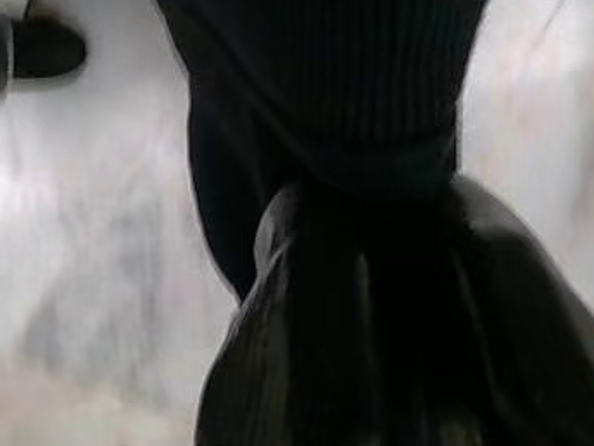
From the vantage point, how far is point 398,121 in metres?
0.07

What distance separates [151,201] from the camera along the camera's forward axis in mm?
750

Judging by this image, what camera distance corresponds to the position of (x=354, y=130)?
0.07 meters

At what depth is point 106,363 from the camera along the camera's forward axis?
0.77 meters

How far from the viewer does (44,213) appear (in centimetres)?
70.8

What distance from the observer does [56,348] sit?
75.6 cm

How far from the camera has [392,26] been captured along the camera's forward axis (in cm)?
6.2

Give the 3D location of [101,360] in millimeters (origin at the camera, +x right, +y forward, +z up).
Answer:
(-215, 771, -149)

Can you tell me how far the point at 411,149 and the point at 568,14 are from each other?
76.9 centimetres

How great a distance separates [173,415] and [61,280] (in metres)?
0.22

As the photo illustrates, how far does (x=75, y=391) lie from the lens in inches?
30.59

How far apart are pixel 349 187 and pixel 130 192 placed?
2.266ft

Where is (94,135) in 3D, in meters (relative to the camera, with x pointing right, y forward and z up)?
(-0.208, 0.697, 0.089)

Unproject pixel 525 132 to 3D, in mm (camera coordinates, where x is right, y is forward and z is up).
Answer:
(257, 782, 103)

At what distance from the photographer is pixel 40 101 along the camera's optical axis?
2.216ft
